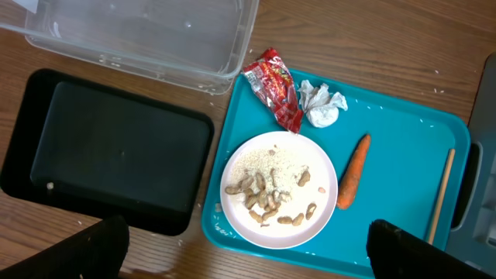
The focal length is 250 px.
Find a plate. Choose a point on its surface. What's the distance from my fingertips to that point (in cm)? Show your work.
Where the fingertips would meet: at (246, 229), depth ~ 9.5 cm
Plate: at (276, 236), depth ~ 40.6 cm
Ahead = object depth - fingertip depth = 40.6 - 9.5 = 31.1 cm
Right of the fingertips ~ 4.5 cm
Down from the fingertips ~ 12.2 cm
Distance = sqrt(ahead**2 + right**2 + down**2) = sqrt(31.1**2 + 4.5**2 + 12.2**2) = 33.7 cm
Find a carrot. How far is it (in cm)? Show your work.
Pixel: (349, 187)
Edge pixels: (341, 209), (366, 134)
Span in the image = sqrt((366 - 341)**2 + (209 - 134)**2) = 79 px
Physical span ~ 12.8 cm
Depth = focal length * physical span / span in the image = 250 * 12.8 / 79 = 40.5 cm
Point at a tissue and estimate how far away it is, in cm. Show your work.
Pixel: (321, 105)
Edge pixels: (301, 83), (336, 118)
Span in the image = sqrt((336 - 301)**2 + (118 - 83)**2) = 49 px
Physical span ~ 7.8 cm
Depth = focal length * physical span / span in the image = 250 * 7.8 / 49 = 39.8 cm
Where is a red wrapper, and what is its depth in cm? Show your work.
Pixel: (267, 74)
Edge pixels: (258, 60), (300, 127)
Span in the image = sqrt((300 - 258)**2 + (127 - 60)**2) = 79 px
Physical span ~ 12.0 cm
Depth = focal length * physical span / span in the image = 250 * 12.0 / 79 = 38.0 cm
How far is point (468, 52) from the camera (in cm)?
43.9
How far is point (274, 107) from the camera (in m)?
0.385
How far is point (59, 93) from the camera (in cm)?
38.8
